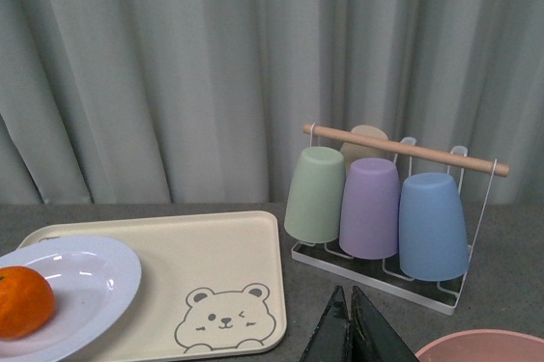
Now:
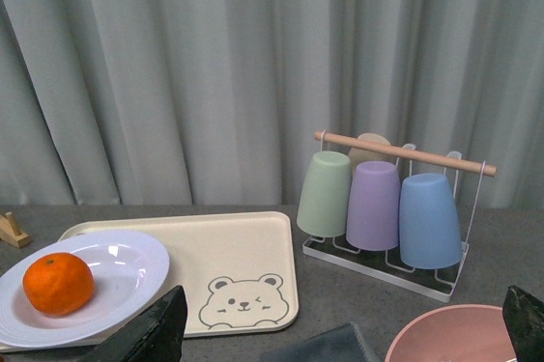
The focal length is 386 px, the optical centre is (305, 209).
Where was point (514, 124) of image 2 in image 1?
[521, 113]
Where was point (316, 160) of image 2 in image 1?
[305, 158]
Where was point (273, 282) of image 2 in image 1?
[259, 293]
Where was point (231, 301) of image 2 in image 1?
[211, 317]
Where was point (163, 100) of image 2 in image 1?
[133, 89]
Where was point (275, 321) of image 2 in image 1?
[261, 341]
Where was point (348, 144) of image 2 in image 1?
[340, 138]
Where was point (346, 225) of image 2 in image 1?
[339, 229]
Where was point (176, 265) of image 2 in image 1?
[150, 275]
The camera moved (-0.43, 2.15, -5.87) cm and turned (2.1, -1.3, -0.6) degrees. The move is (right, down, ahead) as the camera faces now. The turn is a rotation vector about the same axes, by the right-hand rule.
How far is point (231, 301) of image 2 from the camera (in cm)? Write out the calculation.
Match in image 1: (211, 317)
Lens distortion: small
Corrected for the turn = (211, 317) rotated by (-2.1, 1.3, 0.6) degrees = (218, 331)
Parallax in y = 331 - 301 = 30 px
Pixels from centre = 331 - 209 = 122 px
Depth = (focal length * move down - pixels from centre * move ahead) / parallax = (386 * 2.15 - 122 * (-5.87)) / 30 = (829.9 - (-716.14)) / 30 = 1546.04 / 30 = 51.5 cm
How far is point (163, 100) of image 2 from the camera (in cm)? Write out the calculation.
Match in image 1: (133, 89)
Lens distortion: small
Corrected for the turn = (133, 89) rotated by (-2.1, 1.3, 0.6) degrees = (146, 104)
Parallax in x = 146 - 163 = -17 px
Pixels from centre = 146 - 305 = -159 px
Depth = (focal length * move right - pixels from centre * move ahead) / parallax = (386 * (-0.43) - (-159) * (-5.87)) / (-17) = (-165.98 - 933.33) / (-17) = -1099.31 / (-17) = 64.7 cm
